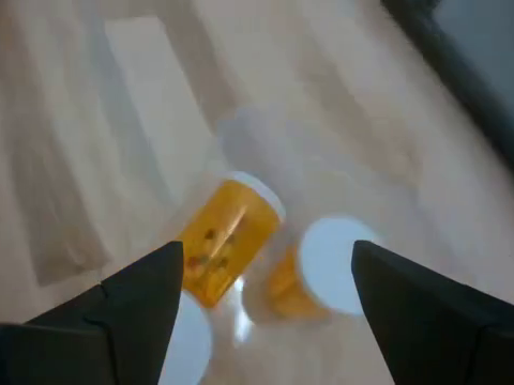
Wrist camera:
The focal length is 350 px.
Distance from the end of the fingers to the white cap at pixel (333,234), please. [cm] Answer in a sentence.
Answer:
The Euclidean distance from the gripper fingertips to the white cap at pixel (333,234) is 6.0 cm.
